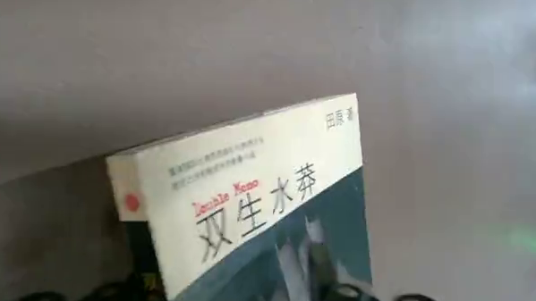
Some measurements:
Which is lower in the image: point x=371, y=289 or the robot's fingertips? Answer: point x=371, y=289
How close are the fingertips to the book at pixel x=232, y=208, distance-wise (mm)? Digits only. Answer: 27
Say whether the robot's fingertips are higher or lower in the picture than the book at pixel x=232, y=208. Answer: lower
